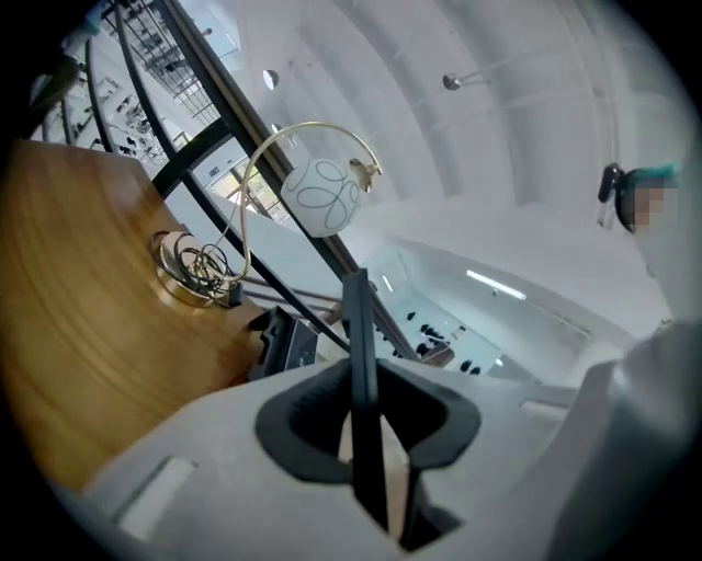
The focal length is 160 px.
Input: the point at 215,279 further than 0.17 m from cam
Return a boolean.
Output: True
Input: the point at 376,240 further than 7 m from cam
Return a boolean.
Output: False
Input: the point at 427,274 further than 2 m from cam
Return a boolean.
Output: True
Input: the point at 493,218 further than 4.6 m from cam
Return a boolean.
Output: False
